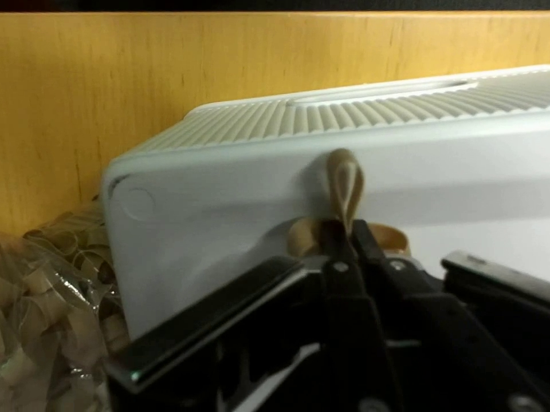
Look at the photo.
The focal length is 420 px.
Report the depth value at the point at column 255, row 147. I need it in millimeters. A rough figure will do. Digits only.
Answer: 160
Report the depth value at the point at column 357, row 162. I need it in millimeters. A rough figure will do. Digits only.
Answer: 155
Report the depth value at the point at column 425, row 19. I need it in millimeters. A rough figure will do. Digits only.
Answer: 289
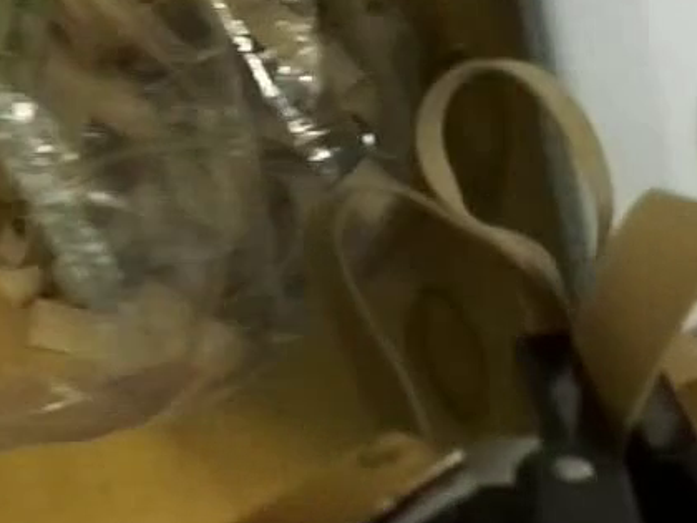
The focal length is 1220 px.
Report the depth value at the point at column 170, row 163. I need it in millimeters. A rough figure will do. Digits only.
Answer: 264
Report the depth value at the point at column 566, row 487. I need it in millimeters. A rough figure will do. Digits only.
Answer: 118
Report the depth value at the point at column 498, row 495. I need it in millimeters. A rough figure will do. Digits only.
Answer: 124
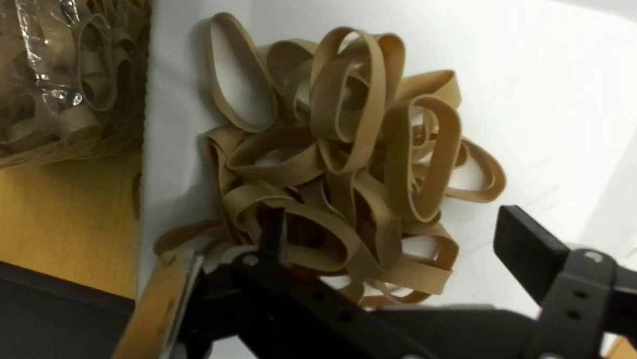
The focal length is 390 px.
Report the depth value at the point at column 395, row 131. I need it in millimeters. A rough figure will do. Digits only.
Answer: 155
Report the depth value at the point at column 152, row 123. I need it in millimeters. A rough figure will do. Digits only.
Answer: 186
Report the depth value at the point at column 375, row 123. I need it in millimeters. A rough figure will do. Digits only.
Answer: 151
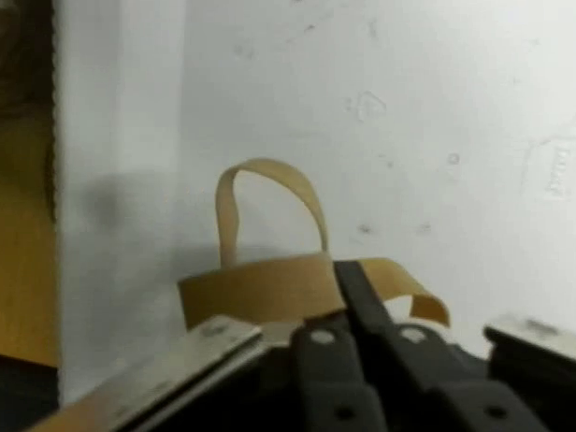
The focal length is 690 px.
Report the depth value at the point at column 192, row 50. I need it in millimeters. A rough figure will do. Digits only.
Answer: 220
Report the depth value at the point at column 65, row 307. I need it in millimeters. A rough figure will do. Digits only.
Answer: 249
Report the depth value at the point at column 49, row 364. I need it in millimeters. A rough figure will do. Digits only.
Answer: 435
